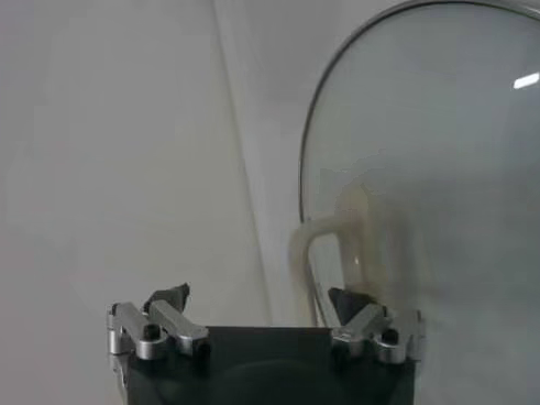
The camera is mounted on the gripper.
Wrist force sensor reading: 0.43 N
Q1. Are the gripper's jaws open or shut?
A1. The jaws are open, with a wide gap between them.

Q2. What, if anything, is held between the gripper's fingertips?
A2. Nothing clearly held

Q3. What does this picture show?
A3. A two-fingered robot gripper is in front of a pale, curved handle, beside a round, metal-rimmed glass panel that looks like a lid, against a plain whitish background.

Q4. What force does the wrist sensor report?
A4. 0.43 N

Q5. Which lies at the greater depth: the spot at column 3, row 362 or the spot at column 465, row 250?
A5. The spot at column 3, row 362

